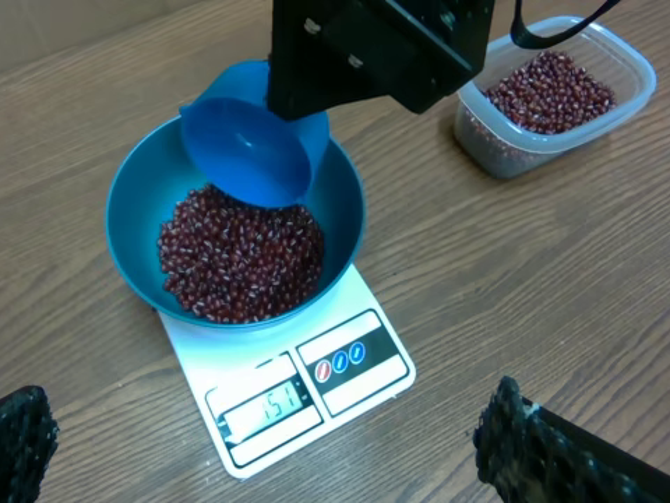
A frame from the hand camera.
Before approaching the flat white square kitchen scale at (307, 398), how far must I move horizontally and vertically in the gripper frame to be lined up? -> Right: 2.4 centimetres, then down: 16.3 centimetres
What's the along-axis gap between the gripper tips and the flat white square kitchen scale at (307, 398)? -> 17.3 centimetres
